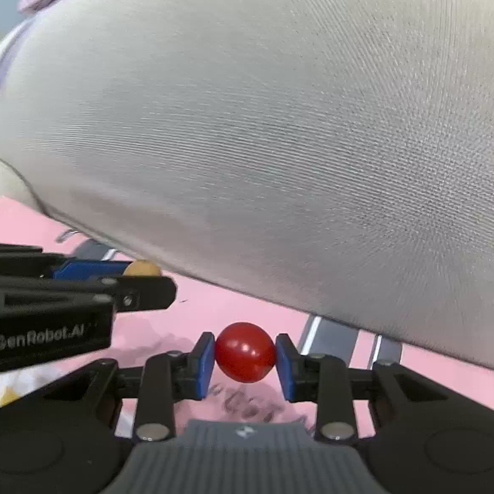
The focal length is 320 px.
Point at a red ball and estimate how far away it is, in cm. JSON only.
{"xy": [245, 350], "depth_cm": 13.4}
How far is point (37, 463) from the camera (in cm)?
3.8
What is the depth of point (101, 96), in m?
0.207
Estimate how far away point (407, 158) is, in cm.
14.7
